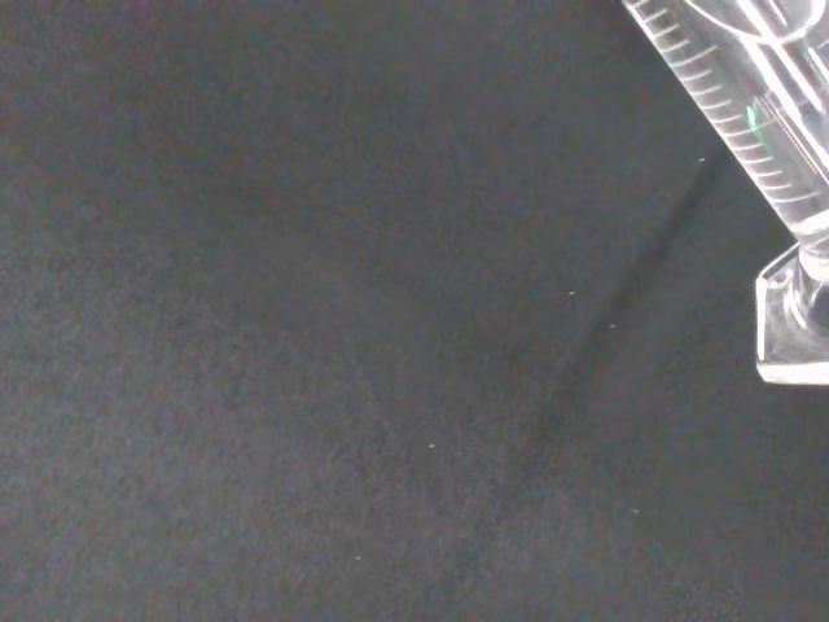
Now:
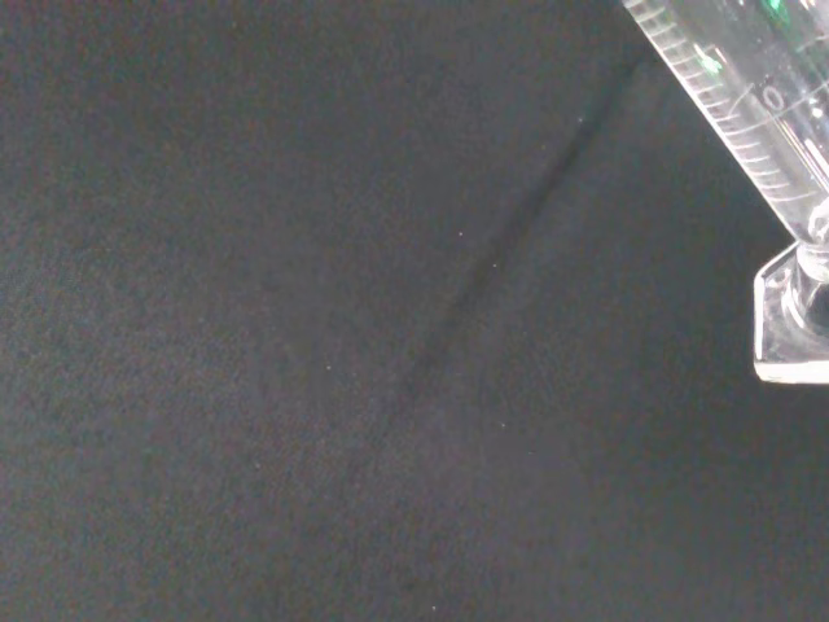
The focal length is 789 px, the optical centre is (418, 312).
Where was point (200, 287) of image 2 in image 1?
[294, 362]
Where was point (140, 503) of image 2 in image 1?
[236, 600]
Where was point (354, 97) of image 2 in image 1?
[447, 157]
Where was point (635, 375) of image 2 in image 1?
[790, 449]
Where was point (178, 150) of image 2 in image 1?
[270, 223]
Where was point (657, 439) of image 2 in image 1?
[824, 527]
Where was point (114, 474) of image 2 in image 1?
[209, 568]
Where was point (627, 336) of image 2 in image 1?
[776, 403]
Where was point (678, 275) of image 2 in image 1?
out of view
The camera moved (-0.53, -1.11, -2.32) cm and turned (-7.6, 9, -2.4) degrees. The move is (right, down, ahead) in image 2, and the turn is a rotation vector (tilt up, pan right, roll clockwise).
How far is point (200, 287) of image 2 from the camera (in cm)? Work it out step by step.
Same point in image 1: (294, 362)
Lens distortion: small
Without the rotation = (294, 362) rotated by (7.6, -9, 2.4) degrees = (163, 249)
Shift in y = 249 - 287 = -38 px
Pixels from centre = 249 - 312 = -63 px
Depth = (focal length * move down - pixels from centre * move ahead) / shift = (789 * (-1.11) - (-63) * (-2.32)) / (-38) = (-875.79 - 146.16) / (-38) = -1021.95 / (-38) = 26.9 cm
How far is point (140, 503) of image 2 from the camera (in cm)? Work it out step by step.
Same point in image 1: (236, 600)
Lens distortion: small
Without the rotation = (236, 600) rotated by (7.6, -9, 2.4) degrees = (99, 487)
Shift in x = 99 - 140 = -41 px
Pixels from centre = 99 - 418 = -319 px
Depth = (focal length * move right - pixels from centre * move ahead) / shift = (789 * (-0.53) - (-319) * (-2.32)) / (-41) = (-418.17 - 740.08) / (-41) = -1158.25 / (-41) = 28.2 cm
